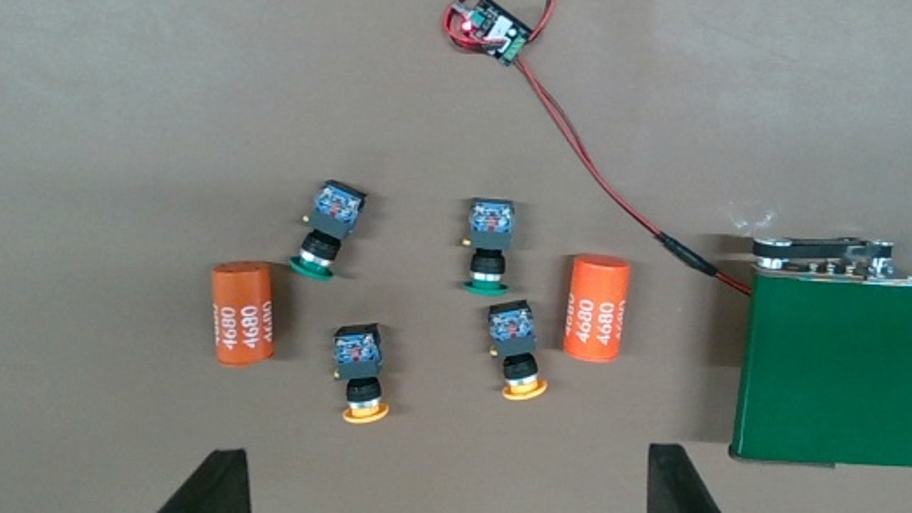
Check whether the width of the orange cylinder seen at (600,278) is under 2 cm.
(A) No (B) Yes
A
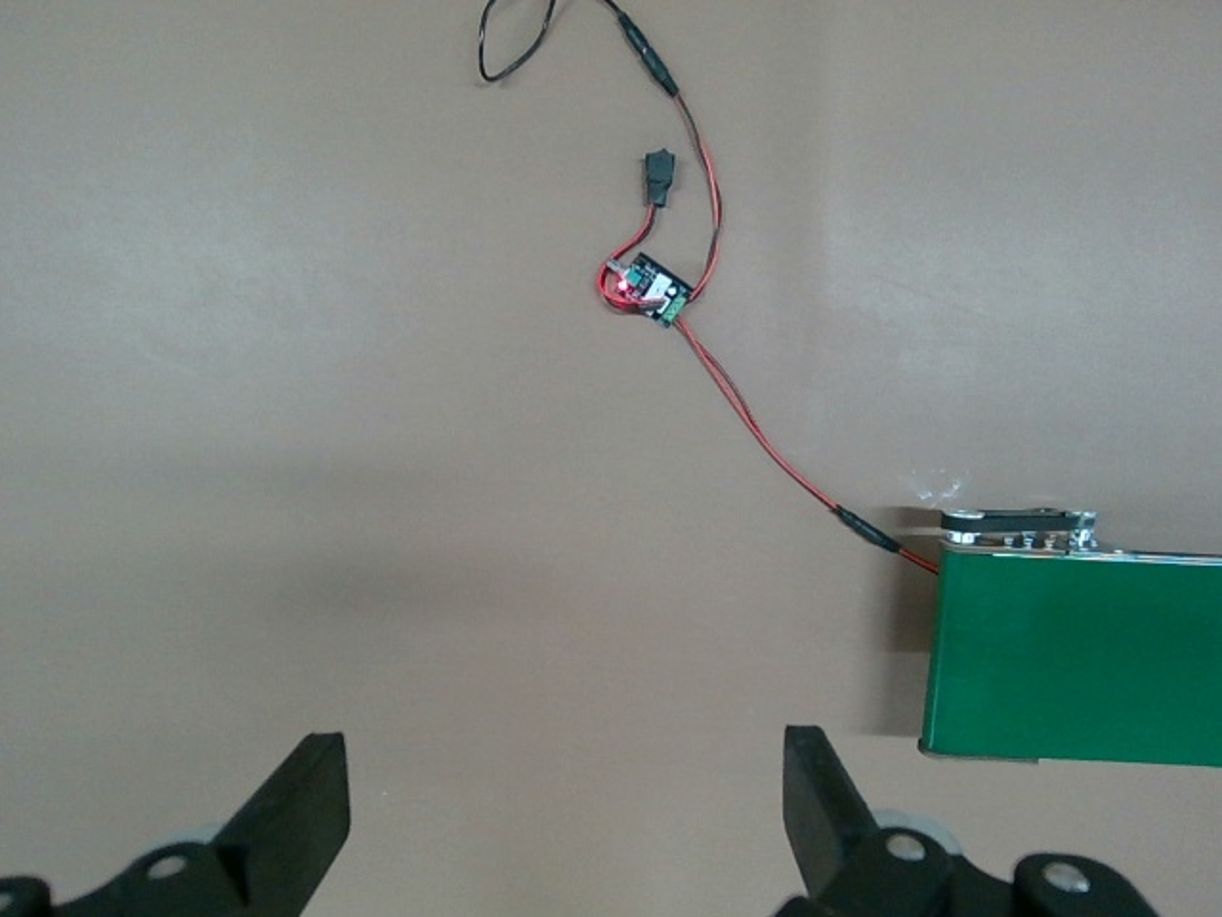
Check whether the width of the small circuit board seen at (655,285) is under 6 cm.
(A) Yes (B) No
A
